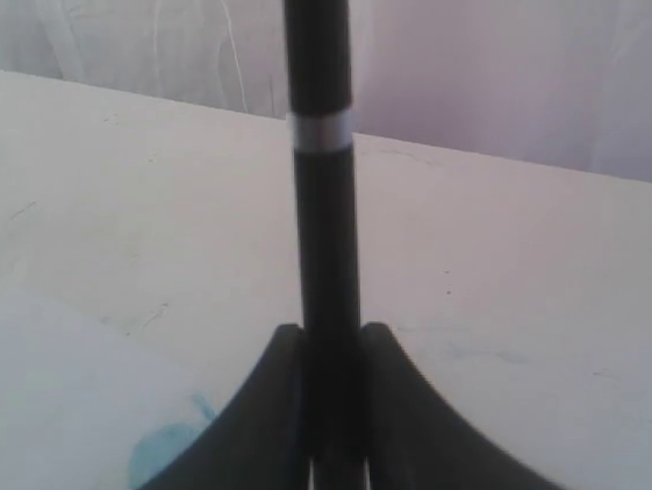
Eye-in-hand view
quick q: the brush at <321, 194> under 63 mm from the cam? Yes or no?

no

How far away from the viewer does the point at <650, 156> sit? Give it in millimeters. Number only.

583

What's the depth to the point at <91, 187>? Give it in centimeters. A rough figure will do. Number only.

59

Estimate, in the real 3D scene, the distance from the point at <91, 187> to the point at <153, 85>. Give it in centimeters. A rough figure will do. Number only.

35

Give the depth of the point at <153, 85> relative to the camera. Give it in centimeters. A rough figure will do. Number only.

88

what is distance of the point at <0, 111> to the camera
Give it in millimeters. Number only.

755

